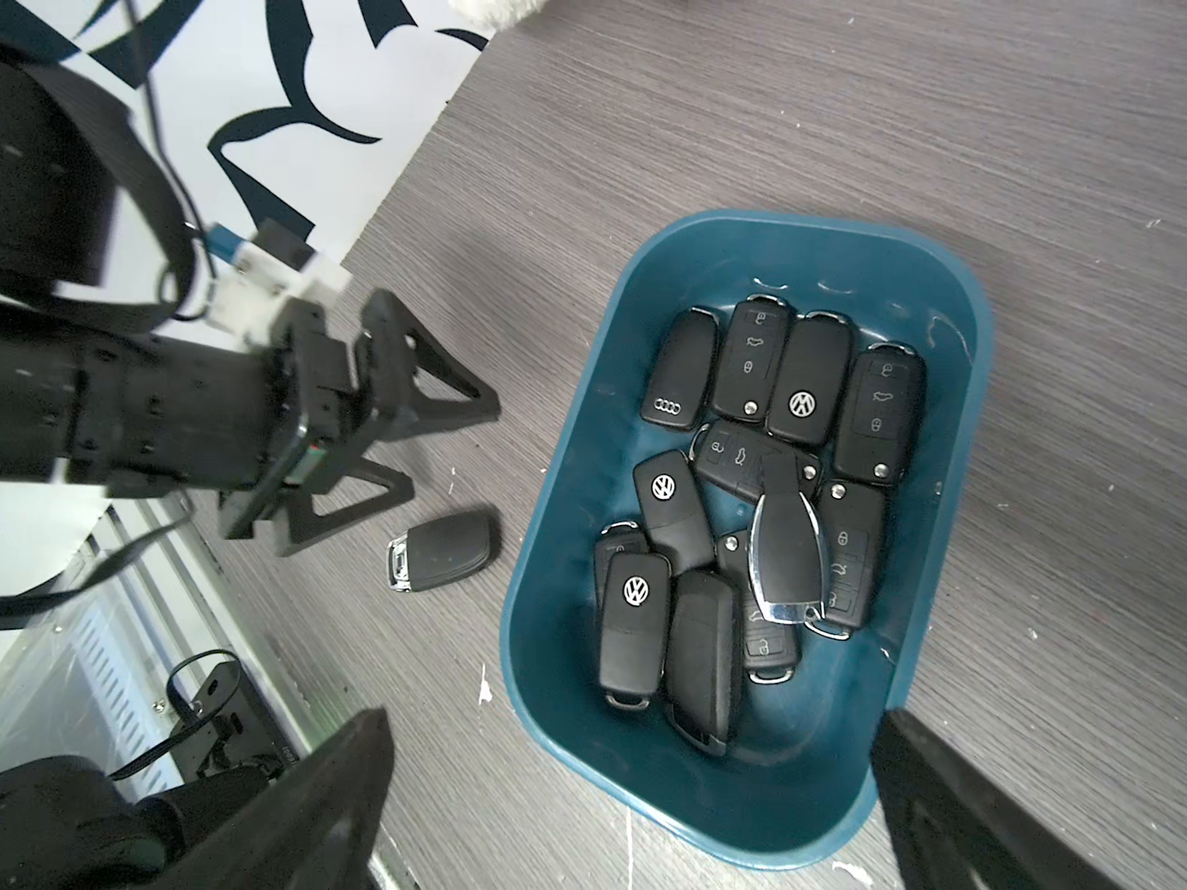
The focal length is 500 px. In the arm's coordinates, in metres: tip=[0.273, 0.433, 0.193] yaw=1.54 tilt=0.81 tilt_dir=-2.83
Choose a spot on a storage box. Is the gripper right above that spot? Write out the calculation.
Storage box: at (727, 809)
Where the gripper would land: (763, 658)
Offset right in the image ≈ -0.014 m
Offset up in the image ≈ -0.053 m
Image right, in the arm's axes = (cos(yaw), sin(yaw)) = (cos(1.54), sin(1.54)) = (0.031, 1.000)
Image up, in the arm's axes = (-sin(yaw), cos(yaw)) = (-1.000, 0.031)
Move = offset right × image right + offset up × image up = -0.014 × (0.031, 1.000) + (-0.053) × (-1.000, 0.031) = (0.053, -0.016) m
Target = tip + move = (0.273, 0.433) + (0.053, -0.016) = (0.326, 0.417) m
Distance to move = √(0.053² + (-0.016)²) = 0.055 m
Lined up (within 0.02 m)? 0.055 ≥ 0.02, so no
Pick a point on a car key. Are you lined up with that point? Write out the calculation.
Car key: at (441, 551)
Where the gripper would land: (763, 658)
Offset right in the image ≈ -0.197 m
Offset up in the image ≈ 0.052 m
Image right, in the arm's axes = (cos(yaw), sin(yaw)) = (cos(1.54), sin(1.54)) = (0.031, 1.000)
Image up, in the arm's axes = (-sin(yaw), cos(yaw)) = (-1.000, 0.031)
Move = offset right × image right + offset up × image up = -0.197 × (0.031, 1.000) + 0.052 × (-1.000, 0.031) = (-0.058, -0.195) m
Target = tip + move = (0.273, 0.433) + (-0.058, -0.195) = (0.215, 0.238) m
Distance to move = √((-0.058)² + (-0.195)²) = 0.203 m
Lined up (within 0.02 m)? 0.203 ≥ 0.02, so no
